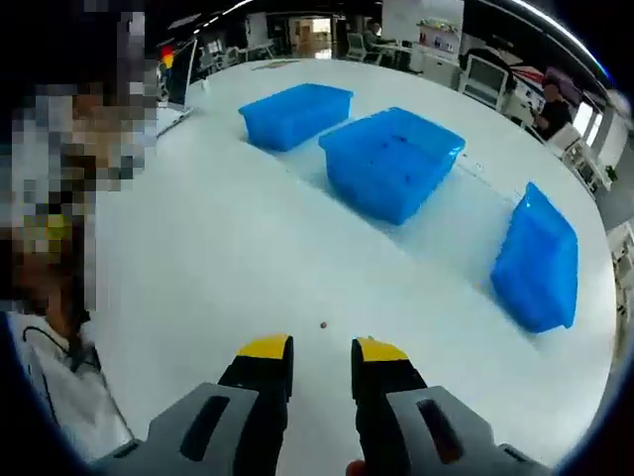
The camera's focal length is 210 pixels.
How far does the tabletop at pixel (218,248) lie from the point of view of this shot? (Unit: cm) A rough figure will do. 21 cm
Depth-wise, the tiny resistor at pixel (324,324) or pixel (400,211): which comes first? The tiny resistor at pixel (324,324)
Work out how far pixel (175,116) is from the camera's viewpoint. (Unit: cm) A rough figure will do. 46 cm
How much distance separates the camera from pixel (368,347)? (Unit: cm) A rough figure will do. 10 cm
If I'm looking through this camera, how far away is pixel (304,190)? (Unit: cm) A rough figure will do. 24 cm
